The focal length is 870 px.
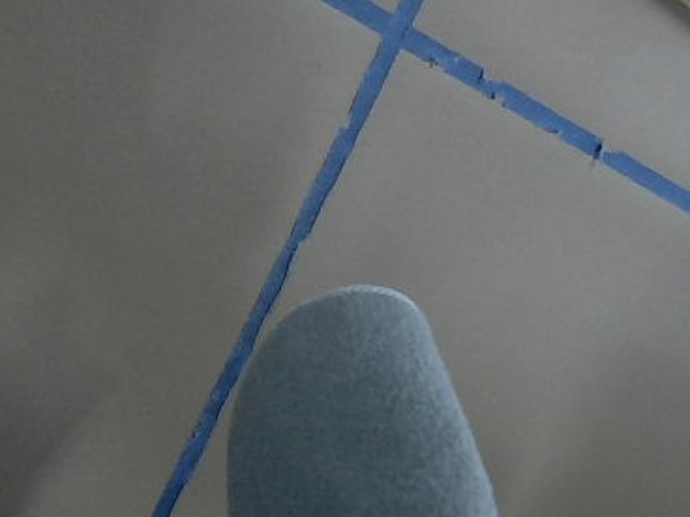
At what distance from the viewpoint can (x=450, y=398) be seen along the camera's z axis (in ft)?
0.726

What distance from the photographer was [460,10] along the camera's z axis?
39.3cm

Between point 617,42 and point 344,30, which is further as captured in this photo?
point 617,42

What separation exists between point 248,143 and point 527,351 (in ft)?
0.623

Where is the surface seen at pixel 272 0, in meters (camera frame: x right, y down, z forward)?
(-0.029, -0.105, 0.365)

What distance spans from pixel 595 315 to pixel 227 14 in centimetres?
25.0

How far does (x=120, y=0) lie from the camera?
345 millimetres

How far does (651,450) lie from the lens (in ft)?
1.694

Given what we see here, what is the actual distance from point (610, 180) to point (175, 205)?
0.726ft

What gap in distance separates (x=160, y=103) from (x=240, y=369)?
0.413ft

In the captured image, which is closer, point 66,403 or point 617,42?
point 66,403

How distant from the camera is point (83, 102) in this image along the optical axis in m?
0.351

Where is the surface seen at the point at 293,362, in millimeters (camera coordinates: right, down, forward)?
(-14, 28, 230)

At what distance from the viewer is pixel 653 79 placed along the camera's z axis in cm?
43.9

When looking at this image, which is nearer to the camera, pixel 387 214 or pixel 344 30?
pixel 344 30

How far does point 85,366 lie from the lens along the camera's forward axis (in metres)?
0.381

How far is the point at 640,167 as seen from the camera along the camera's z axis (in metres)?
0.452

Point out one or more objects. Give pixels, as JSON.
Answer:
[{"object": "cloth", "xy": [355, 480]}]
